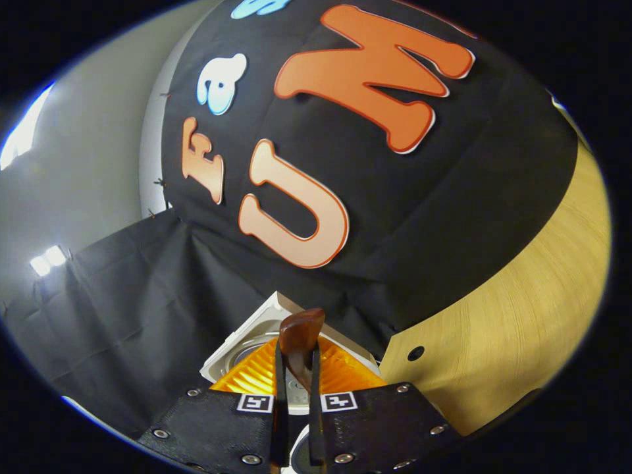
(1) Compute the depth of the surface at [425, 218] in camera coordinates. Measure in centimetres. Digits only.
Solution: 39.3
